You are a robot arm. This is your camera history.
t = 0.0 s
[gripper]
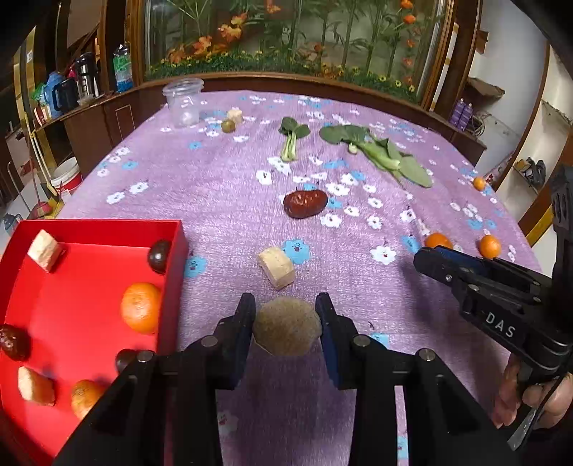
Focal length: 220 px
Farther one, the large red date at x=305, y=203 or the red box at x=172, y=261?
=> the large red date
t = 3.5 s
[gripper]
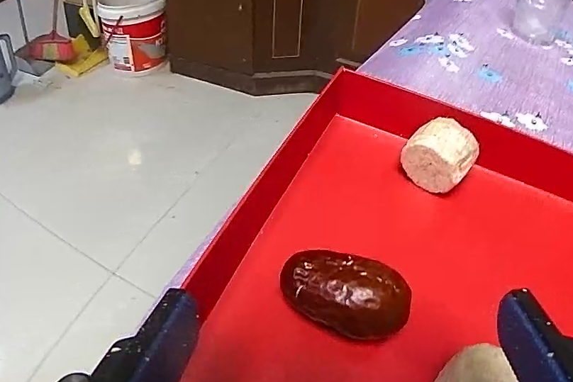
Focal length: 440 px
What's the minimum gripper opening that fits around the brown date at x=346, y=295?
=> 3.1 centimeters
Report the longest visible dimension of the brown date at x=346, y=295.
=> 5.1 centimeters
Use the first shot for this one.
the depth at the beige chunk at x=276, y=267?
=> 14.6 centimeters
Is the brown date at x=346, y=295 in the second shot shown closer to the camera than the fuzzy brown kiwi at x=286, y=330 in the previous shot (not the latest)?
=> nope
